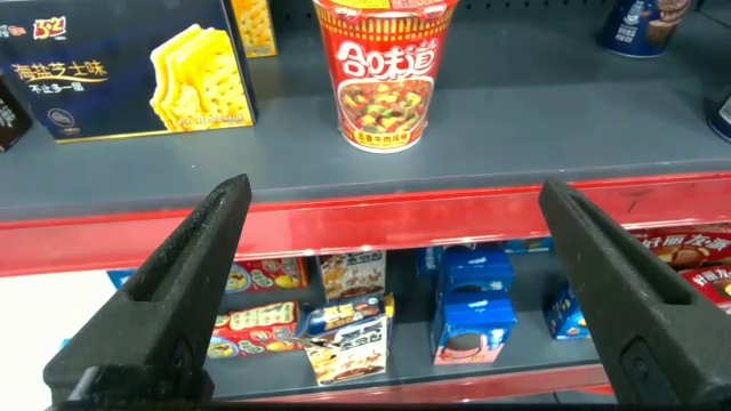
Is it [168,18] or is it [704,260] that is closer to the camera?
[168,18]

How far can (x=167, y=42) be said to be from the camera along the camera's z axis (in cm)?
25.6

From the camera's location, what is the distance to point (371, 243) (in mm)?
273

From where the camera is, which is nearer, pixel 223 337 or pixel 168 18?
pixel 168 18

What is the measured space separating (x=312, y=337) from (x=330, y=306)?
0.046m

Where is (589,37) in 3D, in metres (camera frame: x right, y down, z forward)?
(0.254, -0.204, 0.442)

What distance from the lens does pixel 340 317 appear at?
1.568ft

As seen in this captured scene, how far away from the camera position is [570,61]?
0.401 metres

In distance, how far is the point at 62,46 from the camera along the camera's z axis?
25.1 centimetres

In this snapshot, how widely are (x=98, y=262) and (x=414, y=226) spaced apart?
222mm

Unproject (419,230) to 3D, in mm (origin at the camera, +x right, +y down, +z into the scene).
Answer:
(36, 12, 272)

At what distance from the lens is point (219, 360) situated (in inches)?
23.19

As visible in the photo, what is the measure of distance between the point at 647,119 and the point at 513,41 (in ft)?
0.570

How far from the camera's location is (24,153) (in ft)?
0.961

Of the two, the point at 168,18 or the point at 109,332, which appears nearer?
the point at 109,332

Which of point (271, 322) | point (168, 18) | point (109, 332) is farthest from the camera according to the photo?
point (271, 322)

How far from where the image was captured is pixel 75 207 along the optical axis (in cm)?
25.4

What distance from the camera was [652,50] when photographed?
399 mm

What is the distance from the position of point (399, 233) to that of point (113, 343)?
0.215m

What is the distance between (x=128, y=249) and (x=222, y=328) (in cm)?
30.8

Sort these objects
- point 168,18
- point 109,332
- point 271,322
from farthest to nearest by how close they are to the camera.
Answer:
point 271,322
point 168,18
point 109,332

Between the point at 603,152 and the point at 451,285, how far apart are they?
1.017ft

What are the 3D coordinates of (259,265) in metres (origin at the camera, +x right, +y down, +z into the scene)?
(-0.178, 0.084, 0.619)
